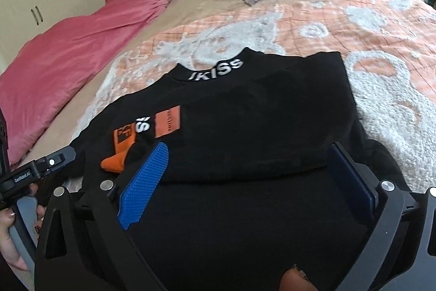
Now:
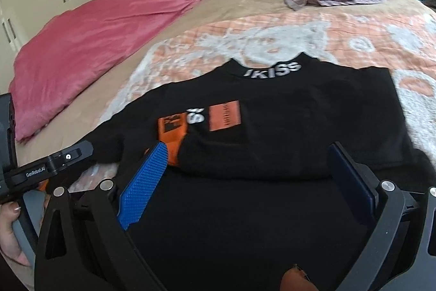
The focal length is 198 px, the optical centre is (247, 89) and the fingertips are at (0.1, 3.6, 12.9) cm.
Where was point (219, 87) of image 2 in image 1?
[166, 93]
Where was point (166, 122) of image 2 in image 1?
[119, 133]
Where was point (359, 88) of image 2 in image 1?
[301, 78]
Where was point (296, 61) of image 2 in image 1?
[239, 57]
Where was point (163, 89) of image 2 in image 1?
[119, 102]
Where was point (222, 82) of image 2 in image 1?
[169, 88]
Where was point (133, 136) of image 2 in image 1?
[94, 150]
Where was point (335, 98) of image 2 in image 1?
[274, 91]
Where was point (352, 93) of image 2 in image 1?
[293, 84]
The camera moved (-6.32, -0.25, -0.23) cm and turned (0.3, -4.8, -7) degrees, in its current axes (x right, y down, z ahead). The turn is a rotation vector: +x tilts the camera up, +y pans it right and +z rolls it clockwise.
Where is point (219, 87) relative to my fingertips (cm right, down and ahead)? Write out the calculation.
Same point in image 1: (166, 93)
Lens distortion: too large to triangulate
Depth ≈ 31.9 cm
Right of the camera = (x - centre x) · depth / focal length = (219 - 247) · 31.9 / 198 = -4.5 cm
Down from the camera = (y - centre y) · depth / focal length = (87 - 89) · 31.9 / 198 = -0.3 cm
Offset = (right, down, depth) - fingertips = (-4.5, -0.3, 31.9) - (0.1, 3.6, 12.9) = (-4.6, -3.9, 19.0) cm
Between the fingers? no
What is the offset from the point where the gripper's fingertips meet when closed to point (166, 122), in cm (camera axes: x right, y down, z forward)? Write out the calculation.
Same point in image 1: (119, 133)
Lens distortion: too large to triangulate
Depth ≈ 27.3 cm
Right of the camera ≈ -12.0 cm
Down from the camera ≈ 5.0 cm
Offset = (right, down, depth) - fingertips = (-12.0, 5.0, 27.3) - (0.1, 3.6, 12.9) = (-12.1, 1.4, 14.4) cm
Between the fingers? no
